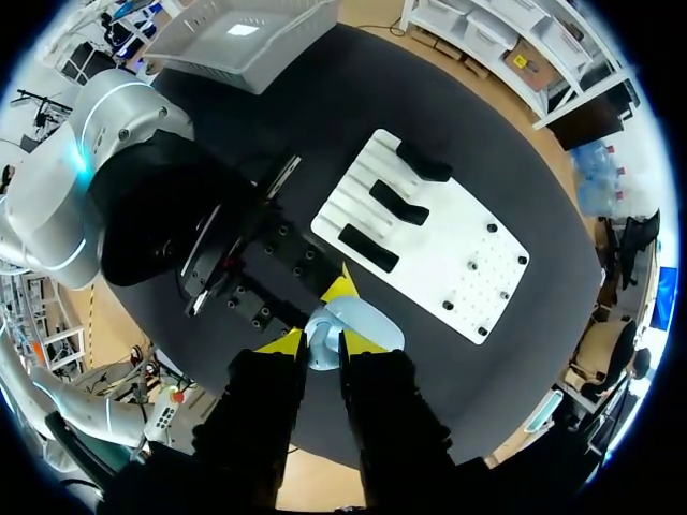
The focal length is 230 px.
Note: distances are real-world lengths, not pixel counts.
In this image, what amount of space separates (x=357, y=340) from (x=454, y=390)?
1.013ft

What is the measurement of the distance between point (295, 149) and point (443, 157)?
0.195m

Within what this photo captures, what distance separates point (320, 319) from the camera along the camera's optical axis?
0.118 m

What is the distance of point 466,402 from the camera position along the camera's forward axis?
27.1 centimetres

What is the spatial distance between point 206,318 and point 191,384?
2.574 ft

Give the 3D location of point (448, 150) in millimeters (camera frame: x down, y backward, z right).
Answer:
(-134, -255, 159)

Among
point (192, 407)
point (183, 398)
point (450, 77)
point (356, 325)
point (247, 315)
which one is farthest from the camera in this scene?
point (192, 407)

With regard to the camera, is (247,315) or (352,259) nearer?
(247,315)

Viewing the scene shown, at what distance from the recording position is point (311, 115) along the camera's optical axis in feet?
0.866

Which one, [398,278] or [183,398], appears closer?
[398,278]

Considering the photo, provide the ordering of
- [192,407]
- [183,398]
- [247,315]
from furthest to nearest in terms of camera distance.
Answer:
[192,407] > [183,398] > [247,315]

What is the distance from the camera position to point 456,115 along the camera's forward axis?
0.251m

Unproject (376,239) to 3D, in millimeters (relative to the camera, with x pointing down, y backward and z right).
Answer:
(-12, -261, 53)

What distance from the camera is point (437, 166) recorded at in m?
0.222

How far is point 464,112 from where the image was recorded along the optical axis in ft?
0.819

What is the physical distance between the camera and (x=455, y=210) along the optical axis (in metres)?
0.253

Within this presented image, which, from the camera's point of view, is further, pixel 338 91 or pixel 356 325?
pixel 338 91

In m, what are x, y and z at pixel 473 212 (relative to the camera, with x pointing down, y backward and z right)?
(-0.049, -0.251, 0.187)

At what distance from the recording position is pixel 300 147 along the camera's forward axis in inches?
10.51

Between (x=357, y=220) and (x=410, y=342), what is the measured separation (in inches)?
6.84

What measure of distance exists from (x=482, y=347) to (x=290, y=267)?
1.047ft

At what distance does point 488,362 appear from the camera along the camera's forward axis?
0.265 m

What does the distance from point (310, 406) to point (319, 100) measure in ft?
1.452
